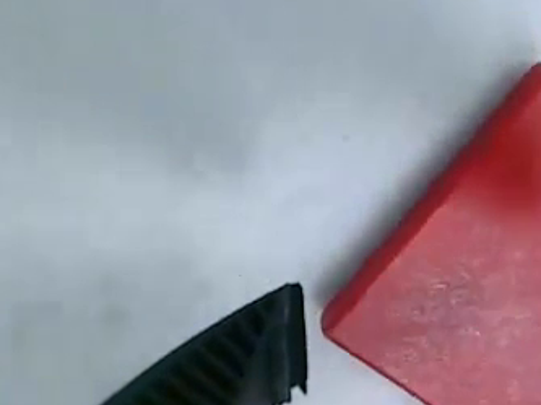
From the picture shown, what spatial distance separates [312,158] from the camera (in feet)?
0.505

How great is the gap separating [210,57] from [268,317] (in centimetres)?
4.8

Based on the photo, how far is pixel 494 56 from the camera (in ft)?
0.513

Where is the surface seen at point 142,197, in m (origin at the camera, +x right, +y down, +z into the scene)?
(-0.025, -0.001, 0.145)

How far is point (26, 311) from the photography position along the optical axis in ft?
0.506

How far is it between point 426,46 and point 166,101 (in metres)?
0.055

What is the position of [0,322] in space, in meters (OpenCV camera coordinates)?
(-0.055, 0.025, 0.156)

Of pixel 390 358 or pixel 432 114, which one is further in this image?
pixel 390 358

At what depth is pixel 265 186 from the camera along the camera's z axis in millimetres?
153

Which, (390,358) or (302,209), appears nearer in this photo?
(302,209)

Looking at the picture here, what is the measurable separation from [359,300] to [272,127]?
0.051 meters

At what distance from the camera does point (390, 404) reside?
186 mm

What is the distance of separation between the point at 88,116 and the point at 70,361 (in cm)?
5.5

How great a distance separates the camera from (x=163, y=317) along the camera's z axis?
0.157 metres

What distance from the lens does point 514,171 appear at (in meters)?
0.163

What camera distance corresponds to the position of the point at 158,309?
156 millimetres

